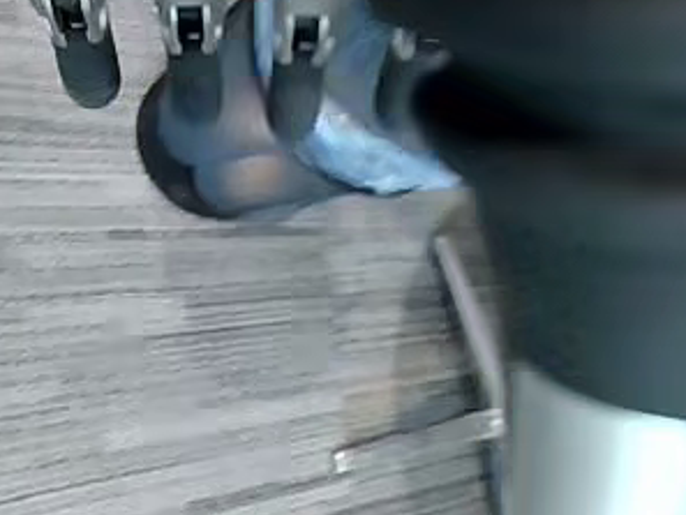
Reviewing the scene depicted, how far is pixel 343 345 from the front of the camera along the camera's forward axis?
0.77 m

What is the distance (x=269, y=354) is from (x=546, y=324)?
652mm

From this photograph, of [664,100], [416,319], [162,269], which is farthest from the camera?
[416,319]

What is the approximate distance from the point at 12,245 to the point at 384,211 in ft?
1.32

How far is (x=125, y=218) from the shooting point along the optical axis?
0.63 metres

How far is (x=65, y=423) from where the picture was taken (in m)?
0.60

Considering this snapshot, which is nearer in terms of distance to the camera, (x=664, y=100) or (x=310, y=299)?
(x=664, y=100)

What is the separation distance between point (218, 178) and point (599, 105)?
0.60 metres

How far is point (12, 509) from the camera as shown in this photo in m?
0.57

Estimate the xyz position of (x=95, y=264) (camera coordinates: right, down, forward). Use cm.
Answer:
(-21.5, 0.6, 61.5)

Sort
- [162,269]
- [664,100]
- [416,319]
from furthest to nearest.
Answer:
[416,319]
[162,269]
[664,100]

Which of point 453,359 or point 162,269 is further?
point 453,359

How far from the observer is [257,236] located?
0.71m

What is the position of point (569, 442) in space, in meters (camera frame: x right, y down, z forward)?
(0.024, 0.019, 0.079)

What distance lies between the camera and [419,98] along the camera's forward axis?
7.8 cm

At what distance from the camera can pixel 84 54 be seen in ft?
0.55

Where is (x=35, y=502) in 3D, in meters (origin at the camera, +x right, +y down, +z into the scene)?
(-0.249, 0.198, 0.580)

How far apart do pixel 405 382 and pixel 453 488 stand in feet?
0.49

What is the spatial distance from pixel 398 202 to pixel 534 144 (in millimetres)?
772

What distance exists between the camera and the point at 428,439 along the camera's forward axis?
845 mm

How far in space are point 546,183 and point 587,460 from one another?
3.1 cm

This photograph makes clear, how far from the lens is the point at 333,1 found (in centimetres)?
14.8
